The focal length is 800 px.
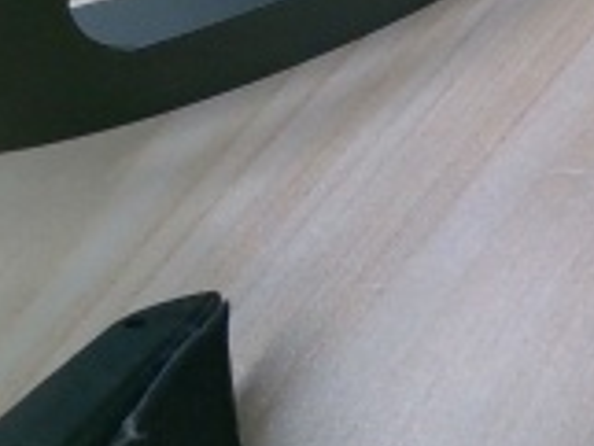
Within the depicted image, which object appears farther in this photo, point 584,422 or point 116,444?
point 584,422

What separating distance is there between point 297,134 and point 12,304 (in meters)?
0.047

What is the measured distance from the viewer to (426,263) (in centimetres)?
11.3

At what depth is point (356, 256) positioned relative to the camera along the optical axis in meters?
0.116

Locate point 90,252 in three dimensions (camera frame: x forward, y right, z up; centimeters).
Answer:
(12.4, -2.9, -0.5)

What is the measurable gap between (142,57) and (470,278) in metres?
0.059

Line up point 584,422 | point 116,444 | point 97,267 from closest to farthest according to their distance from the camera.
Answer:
point 116,444 → point 584,422 → point 97,267

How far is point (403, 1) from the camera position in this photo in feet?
0.453

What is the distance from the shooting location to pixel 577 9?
136mm

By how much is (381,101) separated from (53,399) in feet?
0.247

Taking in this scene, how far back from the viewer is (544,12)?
5.37 inches

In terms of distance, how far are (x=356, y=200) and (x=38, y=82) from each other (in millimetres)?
48

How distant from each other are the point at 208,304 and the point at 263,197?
0.117ft

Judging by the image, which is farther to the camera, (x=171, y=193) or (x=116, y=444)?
(x=171, y=193)

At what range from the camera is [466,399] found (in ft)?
0.332

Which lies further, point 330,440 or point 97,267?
point 97,267

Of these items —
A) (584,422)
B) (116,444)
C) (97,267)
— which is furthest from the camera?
(97,267)

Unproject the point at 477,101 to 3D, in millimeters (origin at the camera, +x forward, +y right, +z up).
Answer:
(128, 29, 20)

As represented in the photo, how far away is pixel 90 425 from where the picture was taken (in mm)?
70

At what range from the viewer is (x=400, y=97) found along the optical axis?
0.131 m

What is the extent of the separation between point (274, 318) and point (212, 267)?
0.013 metres

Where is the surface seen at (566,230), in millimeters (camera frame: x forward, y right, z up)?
(112, 39, -1)

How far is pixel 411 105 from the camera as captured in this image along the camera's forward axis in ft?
0.425
